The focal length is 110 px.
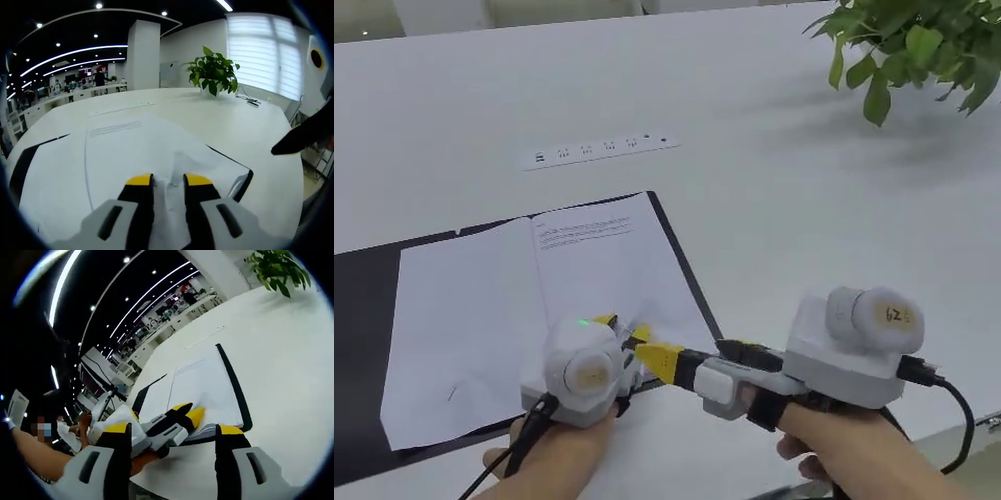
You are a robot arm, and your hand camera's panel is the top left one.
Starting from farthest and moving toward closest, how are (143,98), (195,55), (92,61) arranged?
1. (92,61)
2. (195,55)
3. (143,98)

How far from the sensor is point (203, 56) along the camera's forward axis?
225.2 centimetres

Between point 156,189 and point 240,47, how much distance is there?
8.564ft

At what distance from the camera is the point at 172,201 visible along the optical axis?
3.49 inches

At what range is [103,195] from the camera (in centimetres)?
8.4

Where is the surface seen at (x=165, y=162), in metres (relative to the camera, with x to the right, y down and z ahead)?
(-0.003, 0.050, 0.140)

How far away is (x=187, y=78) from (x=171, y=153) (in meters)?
3.04

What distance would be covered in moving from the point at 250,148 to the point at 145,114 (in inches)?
11.39

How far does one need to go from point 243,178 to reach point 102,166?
0.19 m

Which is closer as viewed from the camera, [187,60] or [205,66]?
[205,66]

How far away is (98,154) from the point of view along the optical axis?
143 mm

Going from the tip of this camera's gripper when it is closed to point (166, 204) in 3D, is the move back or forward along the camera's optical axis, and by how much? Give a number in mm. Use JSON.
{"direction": "back", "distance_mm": 30}

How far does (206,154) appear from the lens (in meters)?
0.15

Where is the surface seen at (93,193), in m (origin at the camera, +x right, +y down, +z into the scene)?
(-0.083, 0.077, 0.082)

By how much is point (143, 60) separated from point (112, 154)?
9.224 ft

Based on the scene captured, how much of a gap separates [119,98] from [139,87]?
2.17 metres

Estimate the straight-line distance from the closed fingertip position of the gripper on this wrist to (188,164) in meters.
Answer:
0.03

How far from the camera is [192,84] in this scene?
2757 millimetres

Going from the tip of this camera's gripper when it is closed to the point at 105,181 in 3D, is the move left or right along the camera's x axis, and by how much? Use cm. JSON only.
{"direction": "left", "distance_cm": 7.8}

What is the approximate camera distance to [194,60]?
252.4cm

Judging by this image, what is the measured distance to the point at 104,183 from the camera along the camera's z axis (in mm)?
98

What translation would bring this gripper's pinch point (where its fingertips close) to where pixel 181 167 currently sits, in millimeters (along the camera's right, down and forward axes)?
(14, -5, 14)

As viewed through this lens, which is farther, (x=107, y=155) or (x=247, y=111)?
(x=247, y=111)

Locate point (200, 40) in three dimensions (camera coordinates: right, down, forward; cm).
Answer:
(84.7, -219.0, 215.5)

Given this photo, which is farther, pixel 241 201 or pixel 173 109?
pixel 173 109

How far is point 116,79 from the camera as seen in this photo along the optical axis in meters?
4.71

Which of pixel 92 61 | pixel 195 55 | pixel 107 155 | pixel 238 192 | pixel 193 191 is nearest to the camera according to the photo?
pixel 193 191
